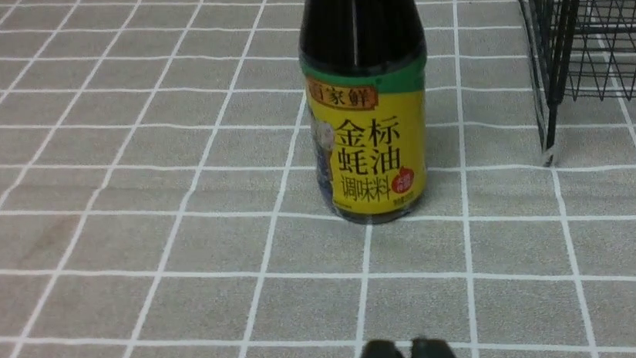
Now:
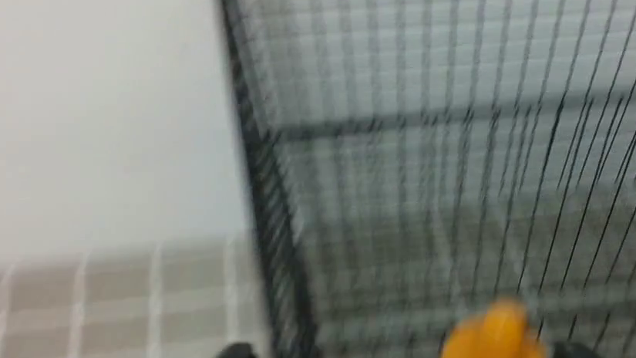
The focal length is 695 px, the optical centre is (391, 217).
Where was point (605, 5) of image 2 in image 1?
out of view
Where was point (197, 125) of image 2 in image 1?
out of view
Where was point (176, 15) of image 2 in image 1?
out of view
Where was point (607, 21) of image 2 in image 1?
out of view
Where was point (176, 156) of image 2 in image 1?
out of view
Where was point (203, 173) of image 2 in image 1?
out of view
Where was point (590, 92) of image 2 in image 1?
out of view
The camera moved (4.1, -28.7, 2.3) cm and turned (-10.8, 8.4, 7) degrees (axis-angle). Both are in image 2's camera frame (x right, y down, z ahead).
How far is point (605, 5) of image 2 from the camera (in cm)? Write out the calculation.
Same point in image 1: out of view, so can't triangulate
Estimated depth: about 38.0 cm
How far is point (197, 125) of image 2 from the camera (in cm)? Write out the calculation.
Same point in image 1: out of view, so can't triangulate
Estimated depth: about 41.3 cm
